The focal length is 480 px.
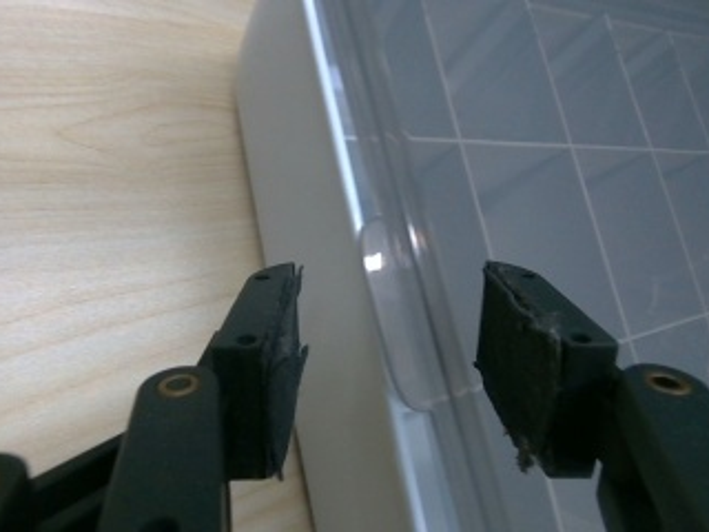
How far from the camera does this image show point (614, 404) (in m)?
0.071

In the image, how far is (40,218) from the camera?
0.148 metres

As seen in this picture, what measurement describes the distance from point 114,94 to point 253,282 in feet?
0.391

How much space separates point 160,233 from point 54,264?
1.31 inches

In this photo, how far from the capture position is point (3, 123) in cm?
14.9

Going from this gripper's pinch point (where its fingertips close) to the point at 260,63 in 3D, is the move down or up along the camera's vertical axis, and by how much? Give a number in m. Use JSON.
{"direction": "up", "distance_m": 0.073}

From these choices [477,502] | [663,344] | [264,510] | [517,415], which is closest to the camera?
[517,415]

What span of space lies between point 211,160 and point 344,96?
0.080 m

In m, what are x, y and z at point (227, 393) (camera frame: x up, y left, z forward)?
(-0.019, 0.019, 0.072)

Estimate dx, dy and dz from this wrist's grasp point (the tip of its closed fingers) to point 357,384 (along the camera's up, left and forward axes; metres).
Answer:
(-0.024, 0.009, 0.010)

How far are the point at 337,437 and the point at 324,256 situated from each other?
0.173 ft

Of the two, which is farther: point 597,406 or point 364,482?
point 364,482

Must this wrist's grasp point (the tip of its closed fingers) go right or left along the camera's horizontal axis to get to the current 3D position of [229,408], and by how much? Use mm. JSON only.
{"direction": "left", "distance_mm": 29}

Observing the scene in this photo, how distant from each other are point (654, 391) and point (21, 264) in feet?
0.531

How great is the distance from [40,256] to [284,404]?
108 millimetres

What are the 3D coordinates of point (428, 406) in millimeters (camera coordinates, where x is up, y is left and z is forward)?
(-32, -17, 110)

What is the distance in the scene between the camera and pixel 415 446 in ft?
0.353

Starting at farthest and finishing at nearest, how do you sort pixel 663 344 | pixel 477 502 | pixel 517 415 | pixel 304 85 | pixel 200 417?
1. pixel 663 344
2. pixel 304 85
3. pixel 477 502
4. pixel 517 415
5. pixel 200 417

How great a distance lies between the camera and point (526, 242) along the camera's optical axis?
0.212 metres

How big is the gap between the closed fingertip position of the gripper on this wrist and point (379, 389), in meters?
0.023

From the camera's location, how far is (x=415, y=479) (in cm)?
10.6

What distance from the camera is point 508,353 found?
89mm

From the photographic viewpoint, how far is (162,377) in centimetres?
6.9

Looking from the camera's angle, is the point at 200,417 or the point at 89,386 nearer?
the point at 200,417

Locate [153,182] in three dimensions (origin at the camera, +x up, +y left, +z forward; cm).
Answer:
(2.9, 7.1, 16.8)

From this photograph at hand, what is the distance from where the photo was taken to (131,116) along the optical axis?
17.0 centimetres

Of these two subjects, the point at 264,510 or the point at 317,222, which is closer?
the point at 317,222
